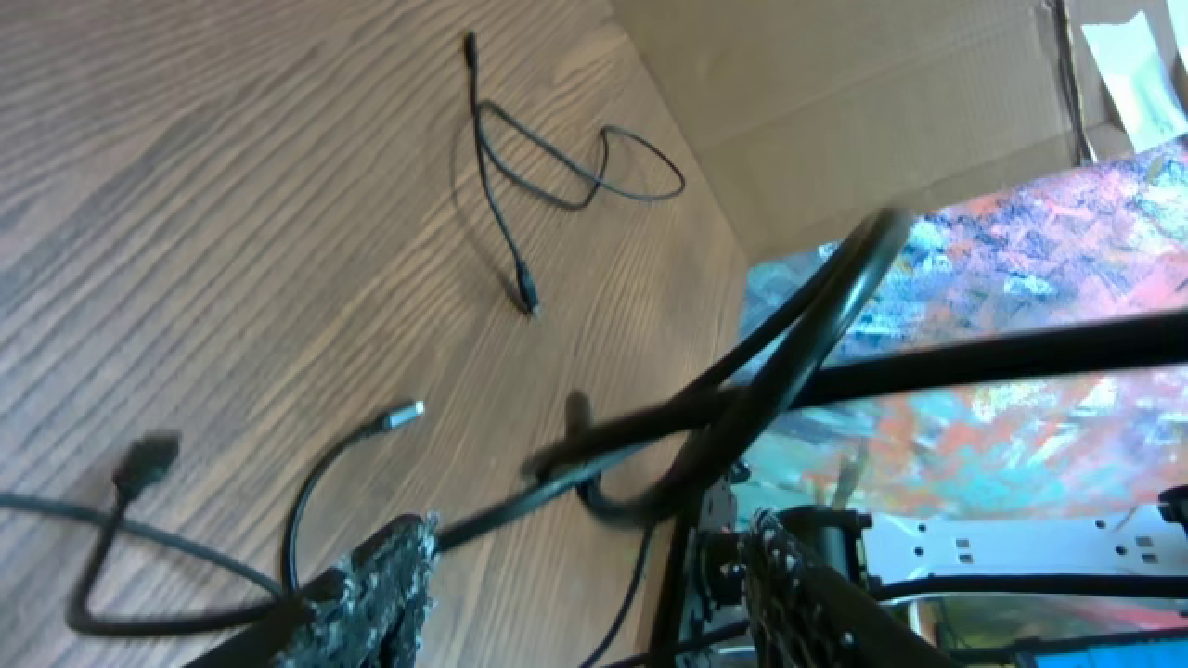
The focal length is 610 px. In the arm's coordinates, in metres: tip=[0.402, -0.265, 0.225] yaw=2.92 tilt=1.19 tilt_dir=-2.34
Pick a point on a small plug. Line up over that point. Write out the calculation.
Small plug: at (151, 457)
Going straight down, the gripper lands at: (95, 591)
Offset right in the picture: about 0.003 m
Offset up in the picture: about 0.051 m
Picture right, in the arm's axes = (cos(yaw), sin(yaw)) = (cos(2.92), sin(2.92)) = (-0.976, 0.220)
Picture up, in the arm's axes = (-sin(yaw), cos(yaw)) = (-0.220, -0.976)
Move = offset right * picture right + offset up * picture up = 0.003 * (-0.976, 0.220) + 0.051 * (-0.220, -0.976) = (-0.014, -0.049) m
Goal = tip + move = (0.402, -0.265) + (-0.014, -0.049) = (0.388, -0.314) m
Length of the move = sqrt((-0.014)^2 + (-0.049)^2) = 0.051 m
Already lined up (within 0.02 m)? 0.051 >= 0.02, so no
